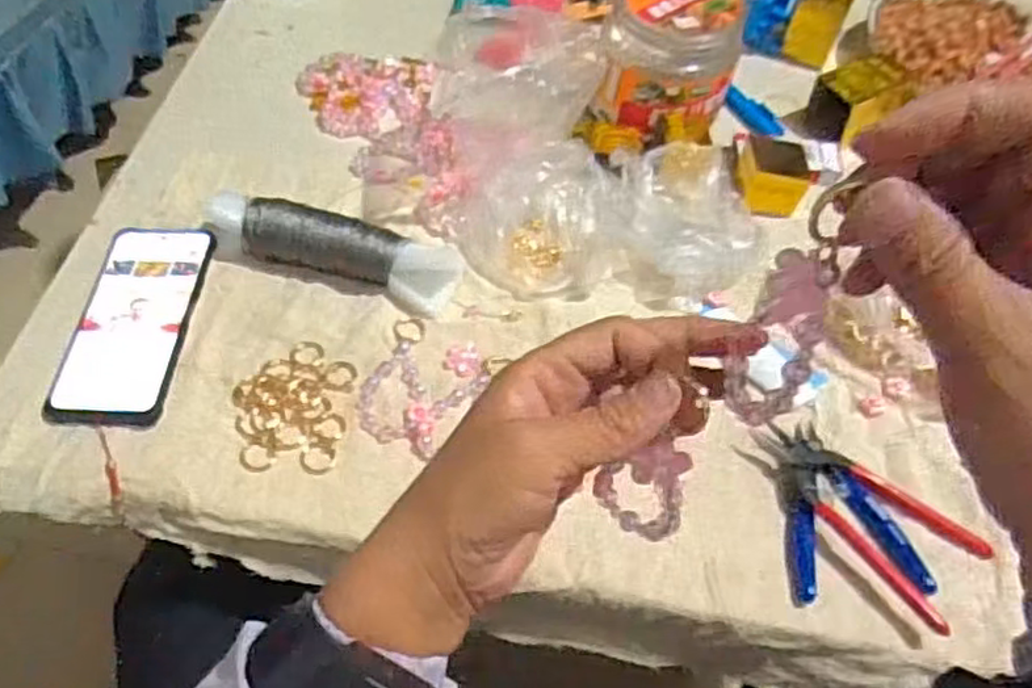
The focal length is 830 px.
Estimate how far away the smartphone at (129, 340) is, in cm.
55.9
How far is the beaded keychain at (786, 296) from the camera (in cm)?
28.4
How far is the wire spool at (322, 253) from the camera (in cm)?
59.3
